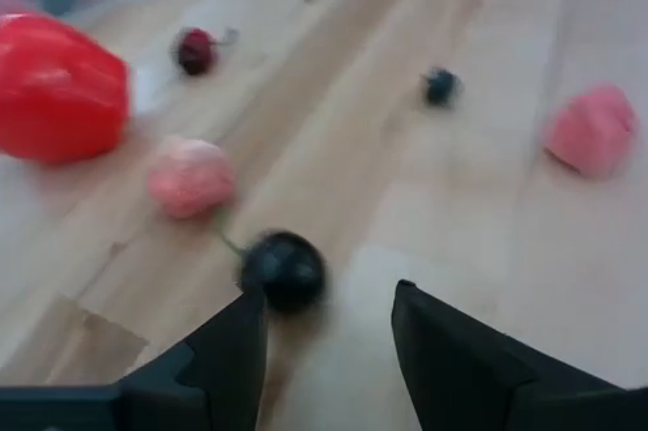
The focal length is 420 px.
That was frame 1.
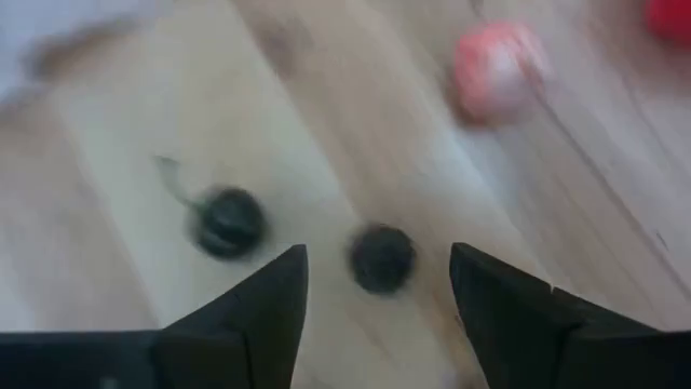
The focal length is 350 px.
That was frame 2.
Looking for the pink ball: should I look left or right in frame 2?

right

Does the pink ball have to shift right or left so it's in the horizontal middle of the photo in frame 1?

left

